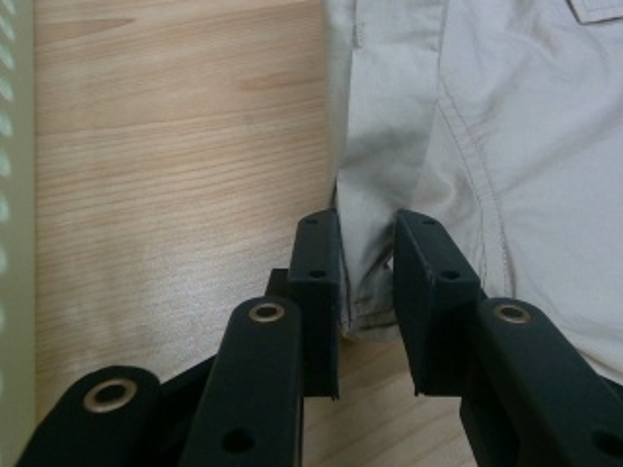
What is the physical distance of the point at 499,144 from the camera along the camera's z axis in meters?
0.146

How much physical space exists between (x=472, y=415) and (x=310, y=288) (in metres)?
0.035

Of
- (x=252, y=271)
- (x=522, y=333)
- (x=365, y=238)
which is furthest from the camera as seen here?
(x=252, y=271)

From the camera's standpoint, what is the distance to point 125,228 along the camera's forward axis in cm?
13.3

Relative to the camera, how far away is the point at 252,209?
0.448 ft

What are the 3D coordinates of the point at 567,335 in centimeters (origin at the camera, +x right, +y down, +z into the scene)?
(7.1, 2.8, 11.4)

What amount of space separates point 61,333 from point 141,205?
0.044m

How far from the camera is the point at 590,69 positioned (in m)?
0.166

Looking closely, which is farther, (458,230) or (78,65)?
(78,65)

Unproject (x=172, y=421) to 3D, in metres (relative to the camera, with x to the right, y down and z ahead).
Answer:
(-0.020, 0.027, 0.062)

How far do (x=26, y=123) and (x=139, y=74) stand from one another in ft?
0.146

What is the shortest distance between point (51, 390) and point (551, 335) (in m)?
0.115

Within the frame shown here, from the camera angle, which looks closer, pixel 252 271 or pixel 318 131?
pixel 252 271

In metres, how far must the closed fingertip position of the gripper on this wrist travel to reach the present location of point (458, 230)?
0.040

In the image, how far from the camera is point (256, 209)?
0.137m

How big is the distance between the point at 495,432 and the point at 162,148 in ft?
0.429

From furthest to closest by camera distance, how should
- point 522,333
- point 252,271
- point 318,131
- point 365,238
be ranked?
point 318,131 → point 252,271 → point 365,238 → point 522,333

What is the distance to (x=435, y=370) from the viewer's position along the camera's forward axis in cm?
7.7

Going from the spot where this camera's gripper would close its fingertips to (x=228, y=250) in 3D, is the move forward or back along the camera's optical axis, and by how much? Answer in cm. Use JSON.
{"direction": "forward", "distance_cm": 1.8}

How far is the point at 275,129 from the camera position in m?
0.153

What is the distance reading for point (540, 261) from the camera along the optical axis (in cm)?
12.6

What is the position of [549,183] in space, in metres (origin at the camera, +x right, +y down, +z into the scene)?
(0.080, -0.017, 0.139)

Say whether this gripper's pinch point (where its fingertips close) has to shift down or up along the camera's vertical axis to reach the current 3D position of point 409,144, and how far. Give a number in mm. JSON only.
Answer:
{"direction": "up", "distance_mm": 24}

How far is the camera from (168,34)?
178 mm

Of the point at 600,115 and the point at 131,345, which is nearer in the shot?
the point at 131,345

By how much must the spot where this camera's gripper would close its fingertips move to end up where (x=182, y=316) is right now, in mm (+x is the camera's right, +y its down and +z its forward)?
(-50, 21, 8)
